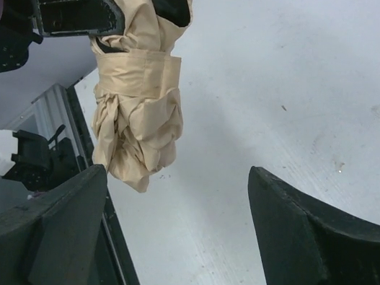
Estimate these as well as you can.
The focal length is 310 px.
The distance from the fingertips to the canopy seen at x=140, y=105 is 77 millimeters.
